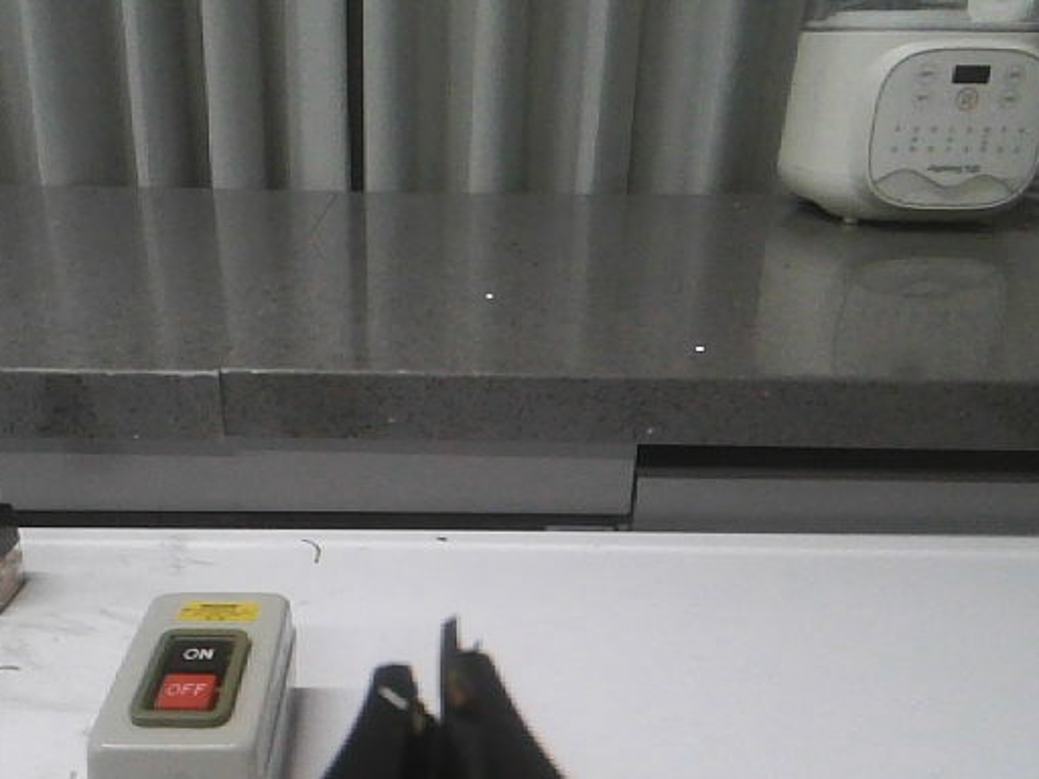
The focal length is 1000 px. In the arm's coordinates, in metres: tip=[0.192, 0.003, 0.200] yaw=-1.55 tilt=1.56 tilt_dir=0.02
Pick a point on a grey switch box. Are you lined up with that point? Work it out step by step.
Grey switch box: at (191, 731)
Going straight down, the gripper lands: below the image
Error right in the image ≈ -0.082 m
Error up in the image ≈ 0.173 m
Image right, in the arm's axes = (cos(yaw), sin(yaw)) = (cos(-1.55), sin(-1.55)) = (0.021, -1.000)
Image up, in the arm's axes = (-sin(yaw), cos(yaw)) = (1.000, 0.021)
Move = error right × image right + error up × image up = -0.082 × (0.021, -1.000) + 0.173 × (1.000, 0.021) = (0.171, 0.086) m
New position = tip + move = (0.192, 0.003) + (0.171, 0.086) = (0.363, 0.089) m
Distance to move = √(0.171² + 0.086²) = 0.191 m
Lined up (within 0.02 m)? 0.191 ≥ 0.02, so no
